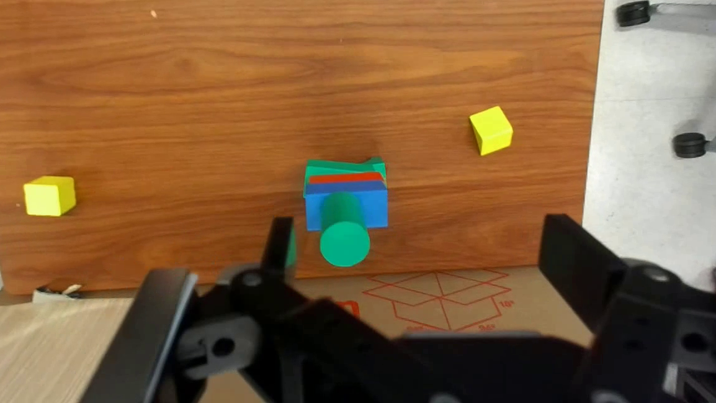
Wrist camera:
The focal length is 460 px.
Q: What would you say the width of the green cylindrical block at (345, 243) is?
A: 1.1 in
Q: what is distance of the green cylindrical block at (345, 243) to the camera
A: 10.9 in
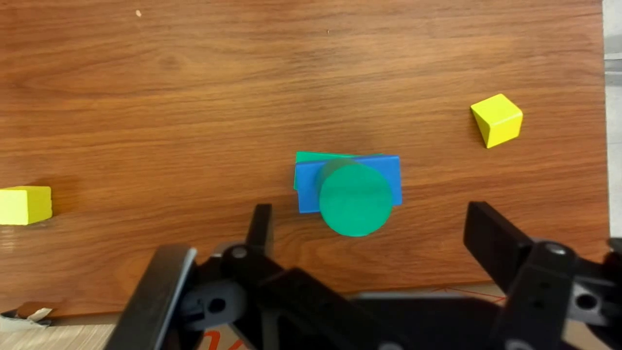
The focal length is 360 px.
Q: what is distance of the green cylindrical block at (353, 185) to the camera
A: 5.6 in
